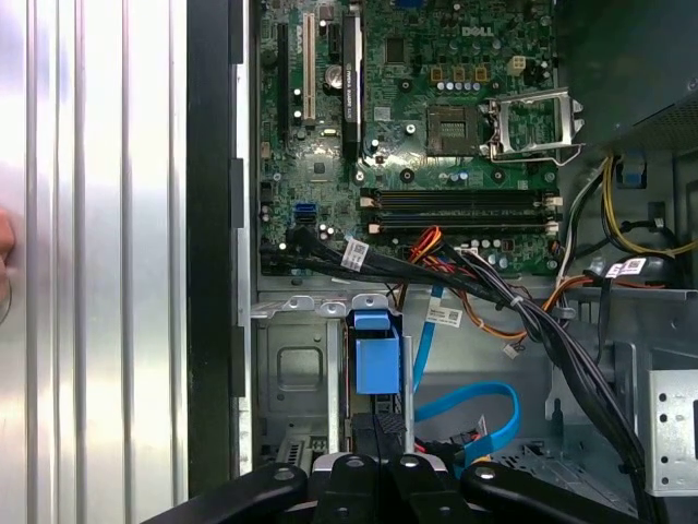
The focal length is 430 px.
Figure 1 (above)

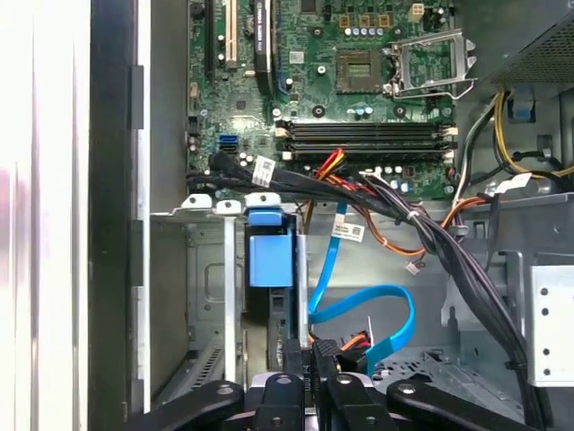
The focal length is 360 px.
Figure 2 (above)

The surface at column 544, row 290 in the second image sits 17.8 cm from the camera.
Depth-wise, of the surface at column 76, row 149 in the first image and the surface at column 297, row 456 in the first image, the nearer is the surface at column 297, row 456 in the first image.
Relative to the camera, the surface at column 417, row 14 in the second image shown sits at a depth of 32.1 cm.
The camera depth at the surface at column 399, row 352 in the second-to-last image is 21.1 cm.
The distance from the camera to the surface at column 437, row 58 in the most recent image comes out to 32.9 cm.
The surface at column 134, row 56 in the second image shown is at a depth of 17.3 cm.
